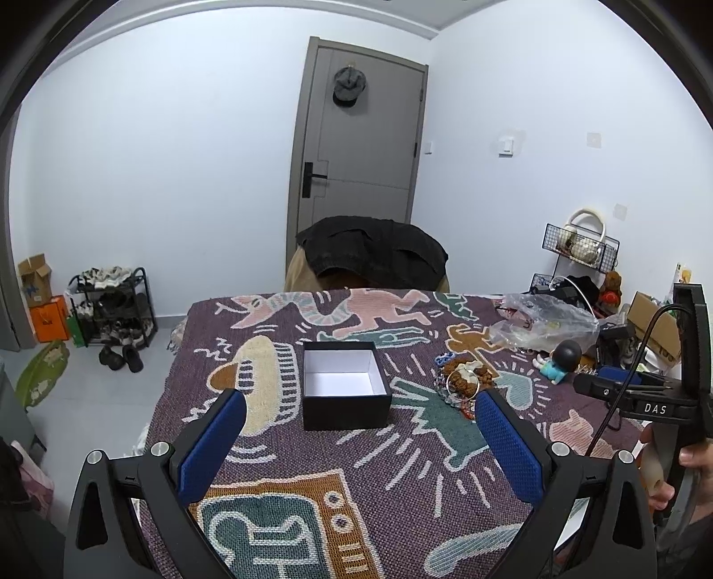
the spot at 312,522 depth (from camera)	0.20 meters
estimated depth of the spot at 186,171	1.30 meters
distance from camera to the spot at 348,129	1.52 meters
